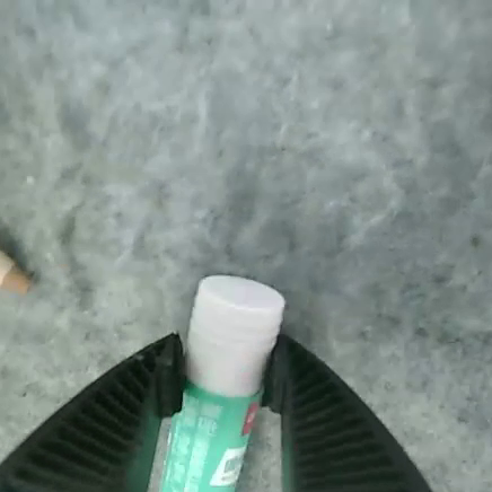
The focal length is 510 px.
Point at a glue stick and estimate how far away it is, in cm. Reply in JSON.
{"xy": [219, 396], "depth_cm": 11.8}
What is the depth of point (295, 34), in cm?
11.6
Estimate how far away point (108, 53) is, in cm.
11.7
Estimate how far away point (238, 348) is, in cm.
11.4
